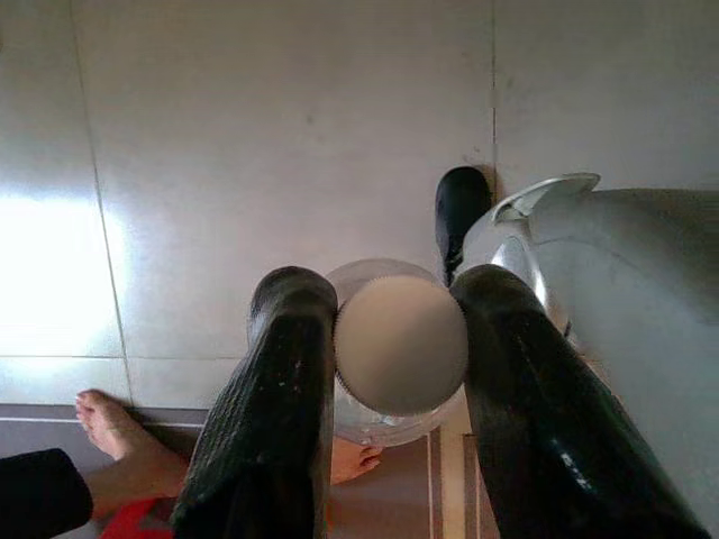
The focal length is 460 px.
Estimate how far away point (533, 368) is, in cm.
6.5
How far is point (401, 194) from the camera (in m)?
0.631
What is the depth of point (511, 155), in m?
0.601
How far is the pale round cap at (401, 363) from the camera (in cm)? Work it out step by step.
Actual size ≈ 2.6 cm
Opposite edges: (401, 276), (401, 414)
Apparent size = 414 - 276 = 138 px
Distance = focal length × actual size / apparent size = 460 × 2.6 / 138 = 8.7 cm
